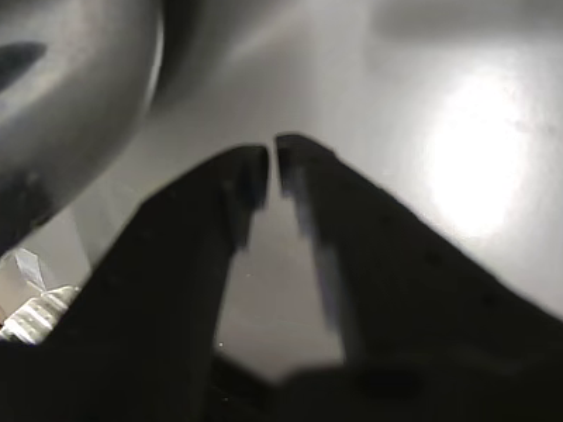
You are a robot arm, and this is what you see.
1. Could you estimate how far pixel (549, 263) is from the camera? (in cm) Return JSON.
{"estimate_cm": 14.5}
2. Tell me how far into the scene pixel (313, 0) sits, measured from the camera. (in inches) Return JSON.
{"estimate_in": 5.5}
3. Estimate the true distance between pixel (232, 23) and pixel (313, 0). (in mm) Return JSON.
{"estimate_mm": 29}
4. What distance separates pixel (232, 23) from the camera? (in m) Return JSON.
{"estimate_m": 0.159}
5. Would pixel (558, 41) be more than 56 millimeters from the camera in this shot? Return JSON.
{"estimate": true}
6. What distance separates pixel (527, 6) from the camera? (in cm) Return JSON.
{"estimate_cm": 10.7}
